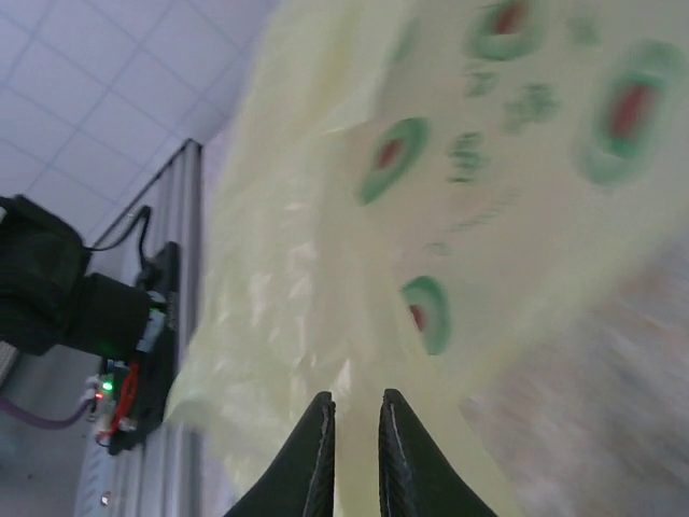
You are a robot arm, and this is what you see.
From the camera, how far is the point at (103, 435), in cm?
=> About 30.8 centimetres.
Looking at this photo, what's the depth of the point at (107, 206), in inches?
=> About 24.6 inches.
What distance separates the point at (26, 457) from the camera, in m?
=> About 0.437 metres.
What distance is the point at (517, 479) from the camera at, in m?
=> About 0.142 metres.
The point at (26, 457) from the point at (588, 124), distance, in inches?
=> About 22.6 inches.
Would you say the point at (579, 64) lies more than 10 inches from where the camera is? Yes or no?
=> No.
